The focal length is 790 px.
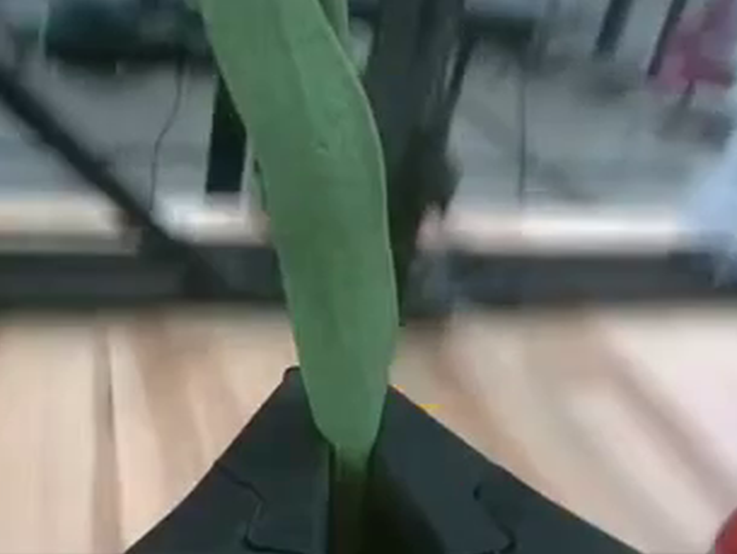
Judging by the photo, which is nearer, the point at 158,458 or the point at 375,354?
the point at 375,354

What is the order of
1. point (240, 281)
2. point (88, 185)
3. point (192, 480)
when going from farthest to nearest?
1. point (240, 281)
2. point (88, 185)
3. point (192, 480)

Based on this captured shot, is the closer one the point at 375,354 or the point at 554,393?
the point at 375,354

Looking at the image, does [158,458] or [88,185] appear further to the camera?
[88,185]

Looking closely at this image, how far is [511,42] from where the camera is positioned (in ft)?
3.813

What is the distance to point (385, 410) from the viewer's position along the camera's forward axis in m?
0.090

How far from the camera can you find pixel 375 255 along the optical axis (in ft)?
0.285

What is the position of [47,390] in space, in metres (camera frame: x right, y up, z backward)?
(-0.200, -0.071, -0.464)

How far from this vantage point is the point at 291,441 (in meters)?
0.081

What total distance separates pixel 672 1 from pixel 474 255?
4.437 metres

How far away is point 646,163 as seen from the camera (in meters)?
3.714

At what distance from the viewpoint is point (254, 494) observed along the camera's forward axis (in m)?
0.068

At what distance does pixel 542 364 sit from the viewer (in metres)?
0.610

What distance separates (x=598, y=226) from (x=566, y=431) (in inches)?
13.39

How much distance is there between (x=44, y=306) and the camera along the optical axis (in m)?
0.527

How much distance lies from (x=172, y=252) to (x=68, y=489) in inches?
7.51

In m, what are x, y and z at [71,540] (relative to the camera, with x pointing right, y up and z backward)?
(-0.149, -0.133, -0.378)

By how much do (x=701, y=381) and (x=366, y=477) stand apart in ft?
1.993

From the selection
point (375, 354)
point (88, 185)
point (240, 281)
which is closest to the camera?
point (375, 354)

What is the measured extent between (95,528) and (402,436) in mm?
355

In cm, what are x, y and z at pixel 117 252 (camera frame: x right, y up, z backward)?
(-19.5, 1.9, -58.6)

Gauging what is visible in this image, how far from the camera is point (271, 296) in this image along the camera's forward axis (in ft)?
1.922

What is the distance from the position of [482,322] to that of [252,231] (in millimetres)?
207
